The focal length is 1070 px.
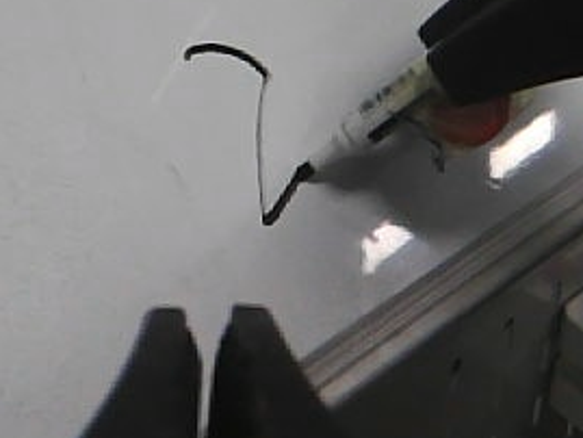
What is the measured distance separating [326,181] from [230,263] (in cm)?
4.9

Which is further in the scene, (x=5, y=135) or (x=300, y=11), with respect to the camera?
(x=300, y=11)

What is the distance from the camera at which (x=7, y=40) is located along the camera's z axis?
324 mm

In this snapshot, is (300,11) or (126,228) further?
(300,11)

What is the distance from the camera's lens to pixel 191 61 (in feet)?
1.164

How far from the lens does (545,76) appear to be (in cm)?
33.8

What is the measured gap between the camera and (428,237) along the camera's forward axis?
0.389 meters

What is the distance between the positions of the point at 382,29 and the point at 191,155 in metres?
0.097

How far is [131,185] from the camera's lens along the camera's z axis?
335mm

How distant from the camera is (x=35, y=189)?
1.046 feet

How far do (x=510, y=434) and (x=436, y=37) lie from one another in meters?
0.309

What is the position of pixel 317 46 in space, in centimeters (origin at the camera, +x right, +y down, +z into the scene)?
(1.0, -6.2, 38.1)

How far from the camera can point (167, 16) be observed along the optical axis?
354mm

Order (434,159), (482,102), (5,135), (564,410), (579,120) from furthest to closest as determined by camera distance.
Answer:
(564,410) → (579,120) → (434,159) → (482,102) → (5,135)

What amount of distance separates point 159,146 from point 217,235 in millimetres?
34

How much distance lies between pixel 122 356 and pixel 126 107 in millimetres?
78

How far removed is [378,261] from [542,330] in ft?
0.712

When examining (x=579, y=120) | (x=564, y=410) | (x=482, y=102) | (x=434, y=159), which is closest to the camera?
(x=482, y=102)

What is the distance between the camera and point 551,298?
0.547m

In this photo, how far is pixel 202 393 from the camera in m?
0.234

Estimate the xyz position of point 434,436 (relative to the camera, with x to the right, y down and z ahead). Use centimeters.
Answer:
(6.3, 9.6, 50.4)

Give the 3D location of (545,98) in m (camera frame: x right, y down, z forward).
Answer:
(0.101, -0.049, 0.436)
